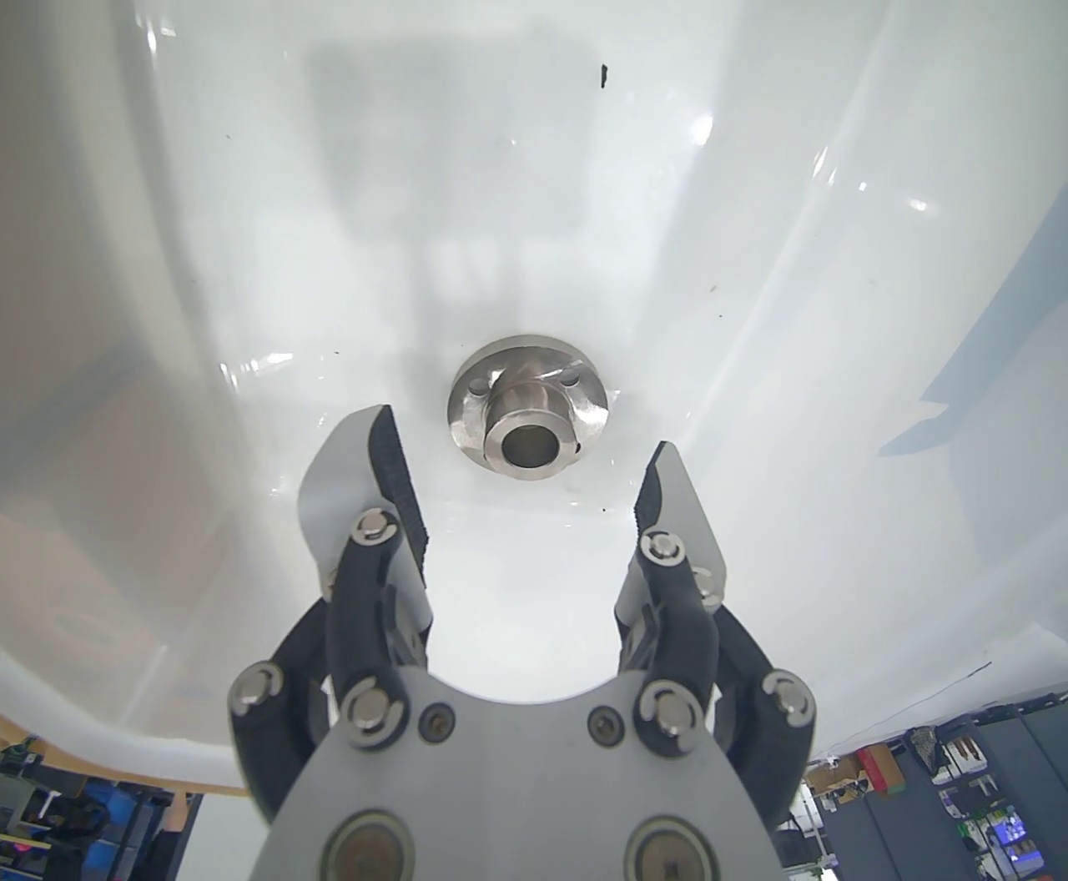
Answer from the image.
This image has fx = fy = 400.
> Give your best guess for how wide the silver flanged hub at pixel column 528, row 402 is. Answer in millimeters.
54
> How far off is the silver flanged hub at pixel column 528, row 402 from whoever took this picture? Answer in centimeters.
12.1
